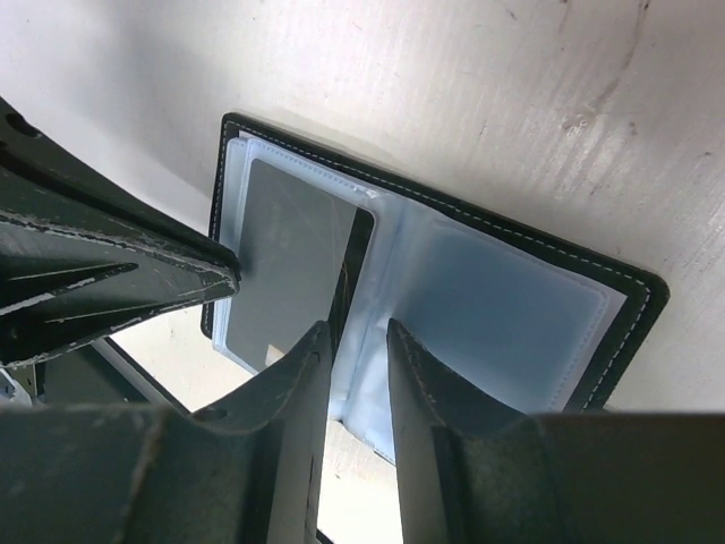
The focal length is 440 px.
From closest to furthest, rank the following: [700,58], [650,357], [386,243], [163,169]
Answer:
[700,58] → [650,357] → [386,243] → [163,169]

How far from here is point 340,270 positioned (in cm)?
14.8

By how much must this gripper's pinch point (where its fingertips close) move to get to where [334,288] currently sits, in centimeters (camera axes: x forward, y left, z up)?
(0.2, 0.9, 1.4)

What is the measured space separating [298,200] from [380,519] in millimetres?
140

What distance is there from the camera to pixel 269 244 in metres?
0.163

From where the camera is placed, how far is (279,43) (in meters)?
0.152

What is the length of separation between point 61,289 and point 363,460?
12.9 centimetres

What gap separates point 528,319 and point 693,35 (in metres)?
0.074

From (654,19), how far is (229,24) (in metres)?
0.135

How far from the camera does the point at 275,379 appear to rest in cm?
9.4

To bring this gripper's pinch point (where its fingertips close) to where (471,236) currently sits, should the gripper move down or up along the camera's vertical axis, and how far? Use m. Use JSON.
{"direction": "up", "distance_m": 0.030}

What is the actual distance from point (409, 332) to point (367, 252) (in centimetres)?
2.9

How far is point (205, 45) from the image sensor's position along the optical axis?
0.558ft

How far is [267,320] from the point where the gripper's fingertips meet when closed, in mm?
44

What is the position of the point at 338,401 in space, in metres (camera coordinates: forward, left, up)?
(0.178, 0.010, -0.050)

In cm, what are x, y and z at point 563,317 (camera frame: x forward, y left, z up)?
(11.8, -5.4, -1.1)

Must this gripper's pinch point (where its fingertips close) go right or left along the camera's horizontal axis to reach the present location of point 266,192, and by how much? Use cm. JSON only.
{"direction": "left", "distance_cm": 3.3}

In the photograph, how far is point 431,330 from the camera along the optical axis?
5.54 inches

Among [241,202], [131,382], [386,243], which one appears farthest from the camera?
[131,382]

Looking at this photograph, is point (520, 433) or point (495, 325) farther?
point (495, 325)

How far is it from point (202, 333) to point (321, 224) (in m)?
0.112

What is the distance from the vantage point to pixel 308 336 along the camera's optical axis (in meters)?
0.127

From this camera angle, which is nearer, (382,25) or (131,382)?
(382,25)

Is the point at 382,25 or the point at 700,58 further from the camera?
the point at 382,25

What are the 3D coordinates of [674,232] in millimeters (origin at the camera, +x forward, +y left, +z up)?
(105, -75, 11)

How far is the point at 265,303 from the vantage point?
0.172m

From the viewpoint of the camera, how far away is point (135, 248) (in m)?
0.140
